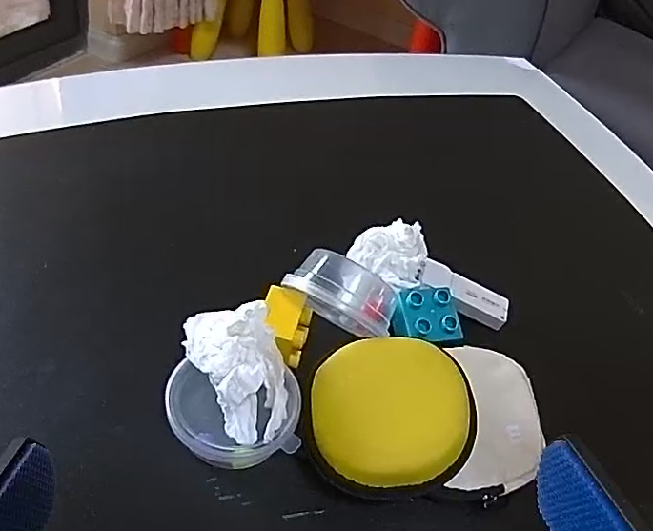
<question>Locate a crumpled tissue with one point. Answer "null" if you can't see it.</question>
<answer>x=238, y=361</answer>
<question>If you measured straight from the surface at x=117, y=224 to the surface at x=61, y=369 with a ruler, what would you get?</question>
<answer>11.4 cm</answer>
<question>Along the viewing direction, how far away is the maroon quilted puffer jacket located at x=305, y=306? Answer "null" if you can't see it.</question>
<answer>null</answer>
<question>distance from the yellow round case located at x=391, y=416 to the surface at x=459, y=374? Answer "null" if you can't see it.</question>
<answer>3.9 cm</answer>
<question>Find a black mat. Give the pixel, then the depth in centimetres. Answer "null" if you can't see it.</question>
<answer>x=63, y=248, 33.4 cm</answer>
